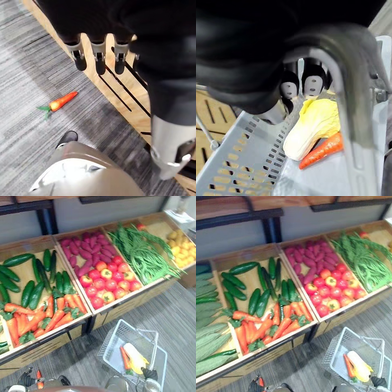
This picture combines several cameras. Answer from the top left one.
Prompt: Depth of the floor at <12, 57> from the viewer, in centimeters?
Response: 67.0 centimeters

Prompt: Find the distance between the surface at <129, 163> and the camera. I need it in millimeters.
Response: 636 millimeters

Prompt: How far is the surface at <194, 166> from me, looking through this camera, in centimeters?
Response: 39.6 centimeters

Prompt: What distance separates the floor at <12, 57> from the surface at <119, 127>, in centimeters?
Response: 63.7 centimeters

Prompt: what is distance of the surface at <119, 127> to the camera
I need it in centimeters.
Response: 66.9 centimeters

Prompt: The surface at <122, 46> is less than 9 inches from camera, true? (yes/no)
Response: yes

